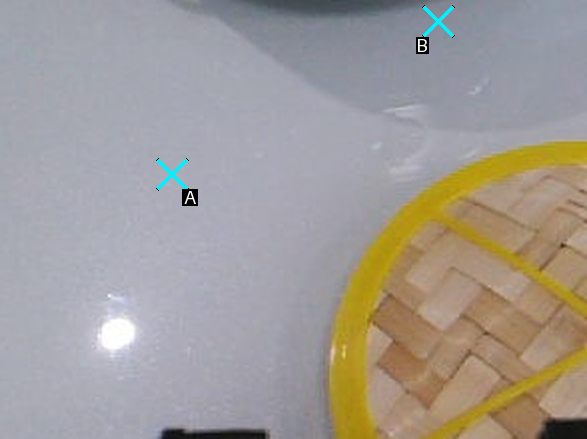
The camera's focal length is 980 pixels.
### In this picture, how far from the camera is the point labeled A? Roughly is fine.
48cm.

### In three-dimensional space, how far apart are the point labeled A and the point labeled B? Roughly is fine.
16cm.

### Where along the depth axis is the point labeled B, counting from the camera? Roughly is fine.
52cm.

